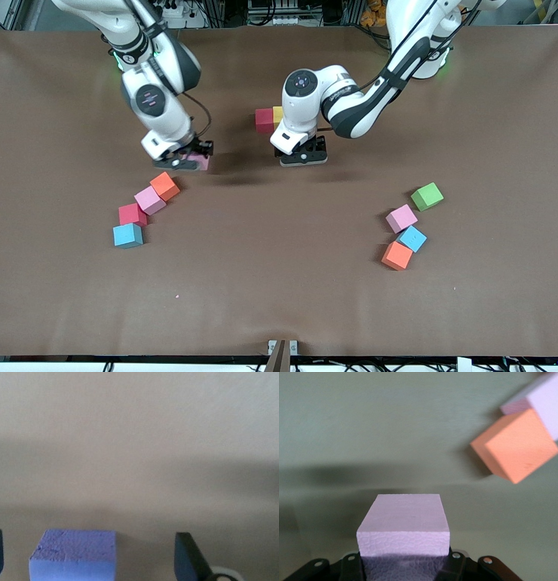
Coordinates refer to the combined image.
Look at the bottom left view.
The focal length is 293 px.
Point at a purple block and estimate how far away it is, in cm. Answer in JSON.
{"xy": [72, 569], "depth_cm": 19.9}
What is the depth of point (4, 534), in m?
0.257
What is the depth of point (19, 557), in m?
0.259
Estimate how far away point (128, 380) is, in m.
0.244
